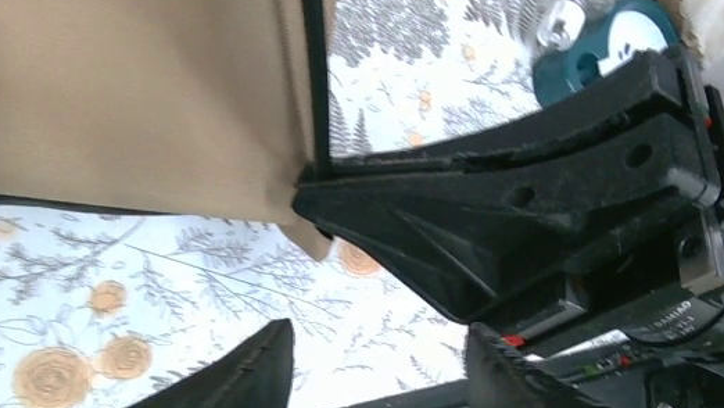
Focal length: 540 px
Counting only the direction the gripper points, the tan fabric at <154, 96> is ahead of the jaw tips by 0.05 m.
